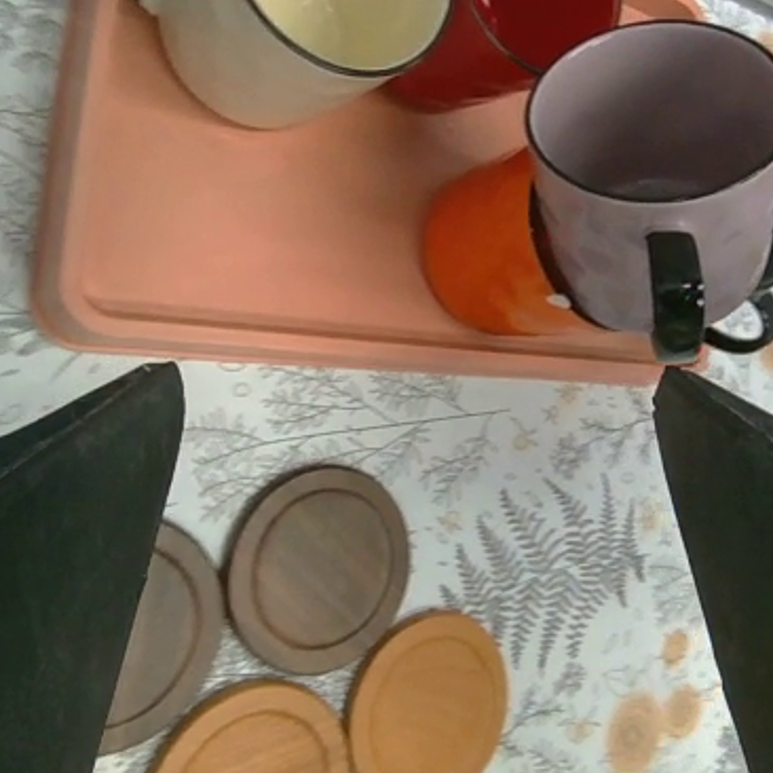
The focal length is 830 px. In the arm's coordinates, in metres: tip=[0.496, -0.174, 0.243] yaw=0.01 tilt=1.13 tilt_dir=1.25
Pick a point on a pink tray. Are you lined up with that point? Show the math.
Pink tray: pixel (159, 262)
Spot straight below the gripper: (107, 398)
Offset right in the picture ≈ 0.013 m
Offset up in the picture ≈ 0.053 m
Picture right, in the arm's axes = (cos(yaw), sin(yaw)) = (cos(0.01), sin(0.01)) = (1.000, 0.010)
Picture up, in the arm's axes = (-sin(yaw), cos(yaw)) = (-0.010, 1.000)
Move = offset right × picture right + offset up × picture up = 0.013 × (1.000, 0.010) + 0.053 × (-0.010, 1.000) = (0.012, 0.053) m
Goal = tip + move = (0.496, -0.174) + (0.012, 0.053) = (0.508, -0.121) m
Distance to move = √(0.012² + 0.053²) = 0.054 m
Lined up (within 0.02 m)? 0.054 ≥ 0.02, so no
